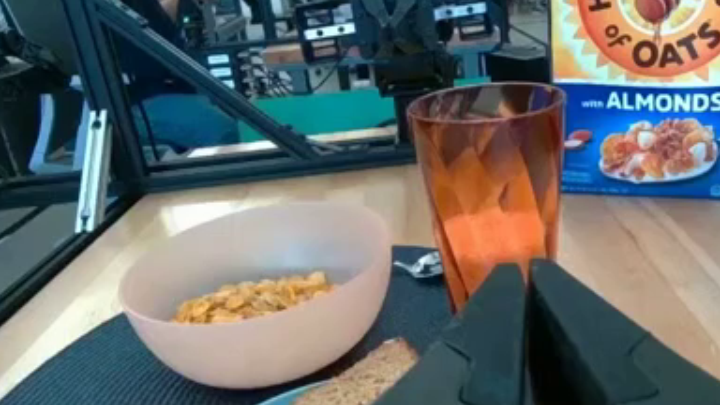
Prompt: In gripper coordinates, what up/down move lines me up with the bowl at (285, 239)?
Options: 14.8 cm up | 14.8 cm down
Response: 14.8 cm down

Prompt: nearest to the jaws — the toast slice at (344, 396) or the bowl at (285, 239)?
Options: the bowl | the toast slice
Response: the toast slice

